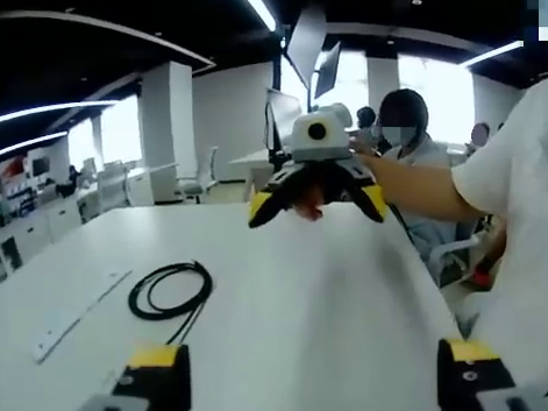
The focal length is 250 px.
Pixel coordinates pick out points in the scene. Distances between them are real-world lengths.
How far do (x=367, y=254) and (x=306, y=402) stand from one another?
31.6 cm

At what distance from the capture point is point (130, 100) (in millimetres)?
4280

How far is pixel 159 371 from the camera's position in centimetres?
7.2

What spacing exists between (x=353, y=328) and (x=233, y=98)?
4.701 m

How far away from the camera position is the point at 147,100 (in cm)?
365.9

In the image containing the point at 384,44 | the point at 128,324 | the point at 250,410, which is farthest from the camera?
the point at 384,44

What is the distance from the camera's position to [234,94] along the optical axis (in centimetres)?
430.2

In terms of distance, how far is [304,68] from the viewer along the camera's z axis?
88.9cm

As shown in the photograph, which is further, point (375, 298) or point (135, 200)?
point (135, 200)

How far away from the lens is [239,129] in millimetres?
4452

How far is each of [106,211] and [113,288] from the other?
2.170 meters

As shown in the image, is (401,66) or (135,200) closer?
(135,200)

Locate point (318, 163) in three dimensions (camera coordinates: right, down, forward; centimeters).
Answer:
(5.7, -5.6, 31.9)

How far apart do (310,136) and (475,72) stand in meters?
5.616

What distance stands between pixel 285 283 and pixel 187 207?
0.613 metres

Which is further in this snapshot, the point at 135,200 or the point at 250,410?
the point at 135,200

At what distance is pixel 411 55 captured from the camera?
3.479m

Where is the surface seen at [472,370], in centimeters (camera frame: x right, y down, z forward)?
(7.0, 5.8, 5.1)

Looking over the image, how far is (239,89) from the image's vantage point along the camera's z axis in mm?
4263

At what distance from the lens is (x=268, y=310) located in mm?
313

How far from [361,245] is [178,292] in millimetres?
360

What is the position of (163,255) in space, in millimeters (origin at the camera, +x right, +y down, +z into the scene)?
(-252, 104, 505)

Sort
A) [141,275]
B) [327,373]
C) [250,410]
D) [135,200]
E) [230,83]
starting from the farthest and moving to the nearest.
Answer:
[230,83] > [135,200] > [141,275] > [327,373] > [250,410]
